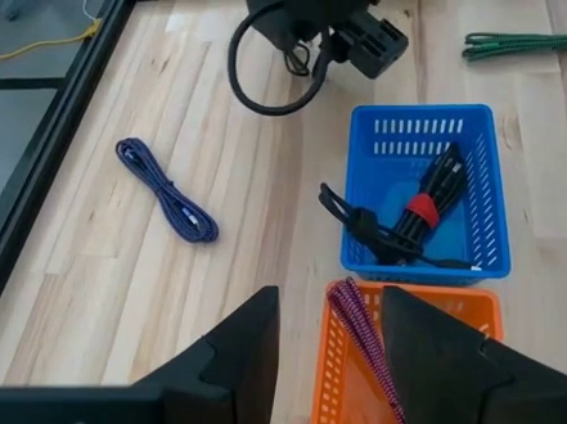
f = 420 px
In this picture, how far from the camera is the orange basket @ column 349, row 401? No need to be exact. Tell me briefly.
Depth: 30 centimeters.
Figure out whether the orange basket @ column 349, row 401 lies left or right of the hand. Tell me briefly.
My answer: right.
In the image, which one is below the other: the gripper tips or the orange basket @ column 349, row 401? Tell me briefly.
The orange basket @ column 349, row 401 appears below the gripper tips in the image.
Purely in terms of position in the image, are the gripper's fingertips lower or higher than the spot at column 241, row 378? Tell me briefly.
The gripper's fingertips are higher in the image.
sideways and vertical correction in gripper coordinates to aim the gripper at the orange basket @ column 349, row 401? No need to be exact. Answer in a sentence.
It's 3 centimeters right and 16 centimeters down.
